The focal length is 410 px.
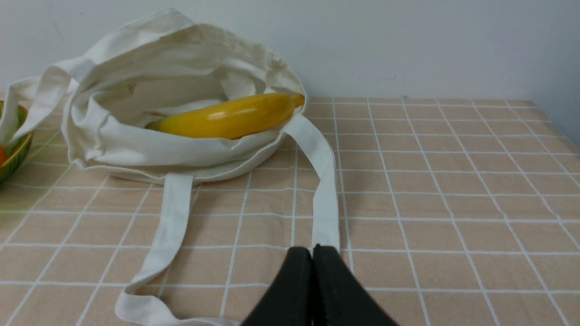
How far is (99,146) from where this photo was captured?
0.39 meters

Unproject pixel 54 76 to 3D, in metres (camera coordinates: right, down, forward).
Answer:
(-0.230, -0.089, 0.403)

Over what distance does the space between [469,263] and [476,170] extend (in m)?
0.15

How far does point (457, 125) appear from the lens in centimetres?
55.6

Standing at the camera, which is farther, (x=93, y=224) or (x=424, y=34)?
(x=424, y=34)

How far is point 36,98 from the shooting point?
40.7 cm

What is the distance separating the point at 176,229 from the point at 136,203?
67mm

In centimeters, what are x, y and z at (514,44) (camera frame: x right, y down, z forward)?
(31.5, -17.2, 57.8)

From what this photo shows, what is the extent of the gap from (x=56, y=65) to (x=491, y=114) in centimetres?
54.5

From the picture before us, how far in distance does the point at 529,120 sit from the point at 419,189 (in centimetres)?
26.2

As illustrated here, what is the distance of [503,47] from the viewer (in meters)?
0.58

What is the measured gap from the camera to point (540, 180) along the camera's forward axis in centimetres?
45.1

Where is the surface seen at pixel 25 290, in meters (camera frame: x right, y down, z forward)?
(-0.200, 0.094, 0.311)

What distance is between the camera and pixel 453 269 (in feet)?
1.11

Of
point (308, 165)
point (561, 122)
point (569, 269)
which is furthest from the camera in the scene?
point (561, 122)

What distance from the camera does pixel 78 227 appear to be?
370 mm

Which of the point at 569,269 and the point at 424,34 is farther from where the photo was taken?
the point at 424,34

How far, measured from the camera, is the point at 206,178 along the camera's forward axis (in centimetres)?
40.7

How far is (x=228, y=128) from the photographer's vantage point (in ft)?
1.34

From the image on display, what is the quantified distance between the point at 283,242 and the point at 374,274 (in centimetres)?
8.1

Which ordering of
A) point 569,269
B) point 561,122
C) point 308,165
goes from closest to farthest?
point 569,269
point 308,165
point 561,122

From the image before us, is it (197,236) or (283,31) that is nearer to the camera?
(197,236)

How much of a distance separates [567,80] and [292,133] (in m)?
0.46
